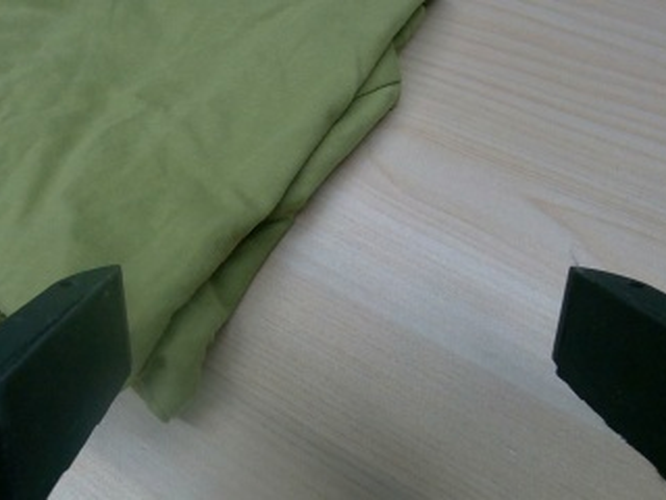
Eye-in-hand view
true distance the point at column 205, row 326 to the point at column 315, row 269 - 4.5 cm
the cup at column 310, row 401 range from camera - No cup in view
the cloth at column 121, row 134 z distance from camera - 16.4 cm
lens-to-point at column 173, row 405 distance - 12.3 cm
